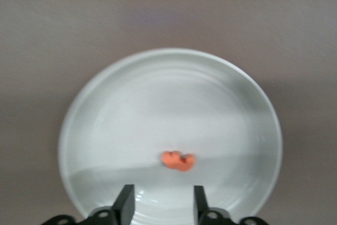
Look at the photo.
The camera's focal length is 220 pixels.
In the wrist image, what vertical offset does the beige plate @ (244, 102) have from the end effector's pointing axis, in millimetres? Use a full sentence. The gripper's vertical error to the beige plate @ (244, 102), expressed in its own frame, is 71 mm up.
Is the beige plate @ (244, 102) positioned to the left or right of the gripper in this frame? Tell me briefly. The beige plate @ (244, 102) lies to the gripper's right.
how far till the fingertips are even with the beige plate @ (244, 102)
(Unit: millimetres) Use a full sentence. The axial distance from the jaws to the beige plate @ (244, 102) is 41 mm.
